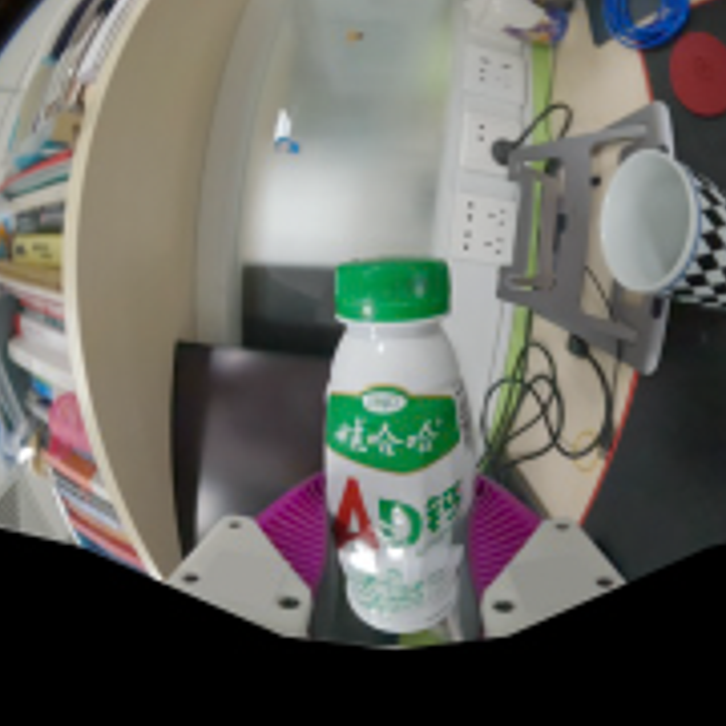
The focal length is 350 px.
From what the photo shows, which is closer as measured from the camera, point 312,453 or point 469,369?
point 312,453

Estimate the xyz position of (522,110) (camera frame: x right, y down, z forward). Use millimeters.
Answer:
(205, -331, 341)

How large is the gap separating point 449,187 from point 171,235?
358 millimetres

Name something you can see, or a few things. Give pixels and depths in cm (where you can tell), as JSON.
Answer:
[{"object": "white cup", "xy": [655, 227], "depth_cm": 14.7}, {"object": "white desk", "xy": [389, 123], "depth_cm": 39.0}, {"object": "grey clamp stand", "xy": [550, 264]}, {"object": "small white bottle", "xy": [393, 425], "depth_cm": 9.5}]

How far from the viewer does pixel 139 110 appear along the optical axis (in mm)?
222

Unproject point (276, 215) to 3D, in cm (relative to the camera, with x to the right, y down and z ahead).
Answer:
(-12.1, -19.5, 43.7)

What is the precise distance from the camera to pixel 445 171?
404mm

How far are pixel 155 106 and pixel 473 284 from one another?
448 mm

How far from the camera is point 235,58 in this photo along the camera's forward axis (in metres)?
0.334

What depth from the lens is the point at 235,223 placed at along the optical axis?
1.412 feet

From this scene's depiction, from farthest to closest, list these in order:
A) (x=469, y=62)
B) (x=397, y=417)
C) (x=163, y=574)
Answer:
1. (x=163, y=574)
2. (x=469, y=62)
3. (x=397, y=417)

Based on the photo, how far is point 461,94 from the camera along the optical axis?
0.342 metres

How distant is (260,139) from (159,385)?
352 mm

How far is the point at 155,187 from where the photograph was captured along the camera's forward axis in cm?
30.3

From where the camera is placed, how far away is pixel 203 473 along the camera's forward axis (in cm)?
41.6

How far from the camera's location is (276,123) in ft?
1.286

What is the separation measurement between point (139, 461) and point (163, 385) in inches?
4.15

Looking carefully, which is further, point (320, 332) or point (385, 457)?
point (320, 332)
